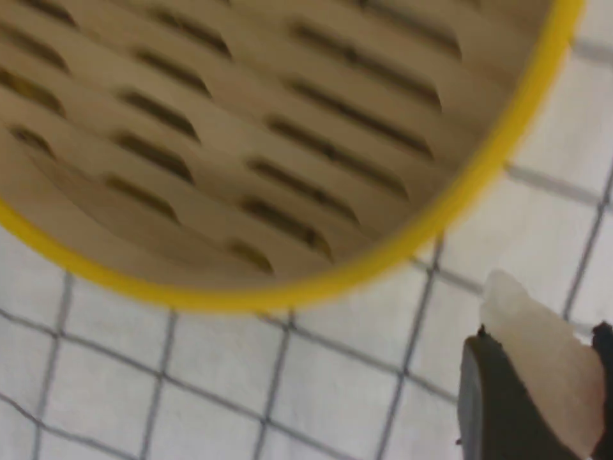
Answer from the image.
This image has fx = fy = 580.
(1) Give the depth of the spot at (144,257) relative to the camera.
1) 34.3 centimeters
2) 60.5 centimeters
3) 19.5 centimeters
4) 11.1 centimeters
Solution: 3
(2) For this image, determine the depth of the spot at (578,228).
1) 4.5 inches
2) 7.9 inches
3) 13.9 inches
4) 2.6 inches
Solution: 2
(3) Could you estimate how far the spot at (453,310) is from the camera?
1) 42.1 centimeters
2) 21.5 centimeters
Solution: 2
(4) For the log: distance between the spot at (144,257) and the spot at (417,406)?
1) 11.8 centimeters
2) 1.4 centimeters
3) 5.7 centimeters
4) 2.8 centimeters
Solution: 1
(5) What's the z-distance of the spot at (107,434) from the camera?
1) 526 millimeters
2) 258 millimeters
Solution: 2
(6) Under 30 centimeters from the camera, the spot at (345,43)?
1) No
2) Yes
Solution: 2
